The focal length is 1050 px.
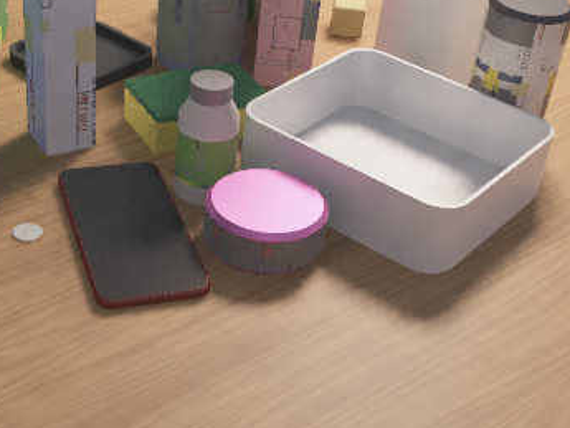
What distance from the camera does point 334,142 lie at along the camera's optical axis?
85.6 centimetres

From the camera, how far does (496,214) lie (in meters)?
0.766

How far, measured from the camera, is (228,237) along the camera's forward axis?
695 mm

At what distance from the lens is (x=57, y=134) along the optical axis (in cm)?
79.2

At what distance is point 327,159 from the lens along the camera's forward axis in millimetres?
739

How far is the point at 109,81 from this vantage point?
2.949ft

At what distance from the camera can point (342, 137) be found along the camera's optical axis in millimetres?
864

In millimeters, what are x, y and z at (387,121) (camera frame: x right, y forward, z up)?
(86, 895, 77)

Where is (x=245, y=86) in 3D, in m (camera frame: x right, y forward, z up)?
(-0.032, 0.849, 0.102)

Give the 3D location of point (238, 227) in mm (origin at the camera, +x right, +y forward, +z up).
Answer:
(-30, 691, -9)

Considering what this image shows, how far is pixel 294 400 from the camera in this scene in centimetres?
61.4

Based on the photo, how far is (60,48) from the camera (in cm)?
75.4
